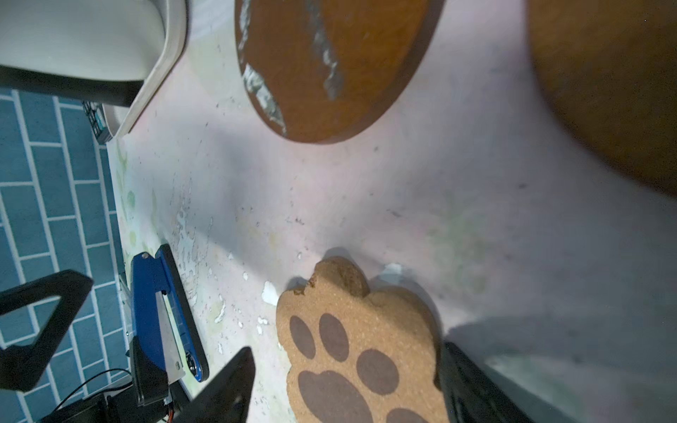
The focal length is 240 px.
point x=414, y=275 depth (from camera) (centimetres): 9.9
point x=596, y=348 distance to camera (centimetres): 6.8
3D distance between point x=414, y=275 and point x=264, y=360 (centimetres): 15.1
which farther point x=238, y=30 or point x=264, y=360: point x=264, y=360
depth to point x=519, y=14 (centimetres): 6.8
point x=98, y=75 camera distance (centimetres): 19.1
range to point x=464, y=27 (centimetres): 7.6
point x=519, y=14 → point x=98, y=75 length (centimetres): 28.0
